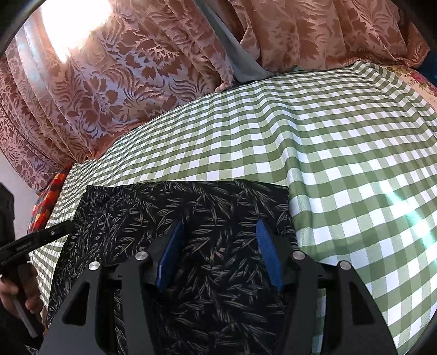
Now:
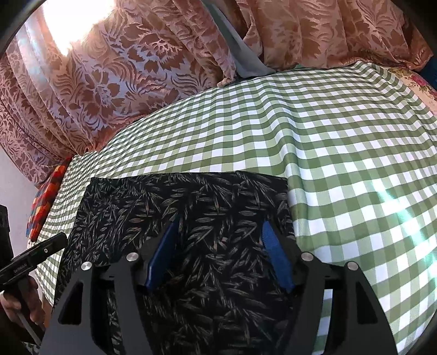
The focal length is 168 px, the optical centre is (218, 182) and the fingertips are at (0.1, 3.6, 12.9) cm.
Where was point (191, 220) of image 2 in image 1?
[187, 231]
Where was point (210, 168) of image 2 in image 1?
[207, 175]
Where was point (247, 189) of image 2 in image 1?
[246, 199]
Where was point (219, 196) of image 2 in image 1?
[217, 207]
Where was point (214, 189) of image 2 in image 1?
[212, 199]
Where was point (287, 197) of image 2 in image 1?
[288, 207]
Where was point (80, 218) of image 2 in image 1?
[76, 226]
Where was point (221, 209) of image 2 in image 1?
[219, 220]
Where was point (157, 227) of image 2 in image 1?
[151, 237]
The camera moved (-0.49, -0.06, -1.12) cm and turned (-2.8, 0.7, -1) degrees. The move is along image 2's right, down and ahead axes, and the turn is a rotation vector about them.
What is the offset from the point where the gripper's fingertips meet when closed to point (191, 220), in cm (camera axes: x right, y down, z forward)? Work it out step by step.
Match in image 1: (187, 231)
Lens distortion: small
With the camera's turn undone = (187, 231) rotated by (2.8, -0.7, 1) degrees = (185, 222)
Parallax in x = 185 − 191 = -6 px, too small to triangulate
Depth by eye ≈ 13.9 cm
Right of the camera = (x − centre x) × depth / focal length = (191 − 218) × 13.9 / 168 = -2.2 cm
Down from the camera = (y − centre y) × depth / focal length = (220 − 182) × 13.9 / 168 = 3.1 cm
From the fingertips = (right, down, depth) − fingertips = (-2.2, 3.1, 13.9) − (0.1, 3.6, 12.9) = (-2.3, -0.5, 1.0) cm
Between the fingers? maybe
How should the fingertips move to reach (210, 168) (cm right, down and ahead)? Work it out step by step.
Match in image 1: (207, 175)
Lens distortion: small
With the camera's turn undone = (207, 175) rotated by (2.8, -0.7, 1) degrees = (205, 167)
Parallax in x = 205 − 210 = -5 px, too small to triangulate
Depth by eye ≈ 20.4 cm
Right of the camera = (x − centre x) × depth / focal length = (210 − 218) × 20.4 / 168 = -1.0 cm
Down from the camera = (y − centre y) × depth / focal length = (168 − 182) × 20.4 / 168 = -1.7 cm
From the fingertips = (right, down, depth) − fingertips = (-1.0, -1.7, 20.4) − (0.1, 3.6, 12.9) = (-1.1, -5.3, 7.5) cm
Between the fingers? no
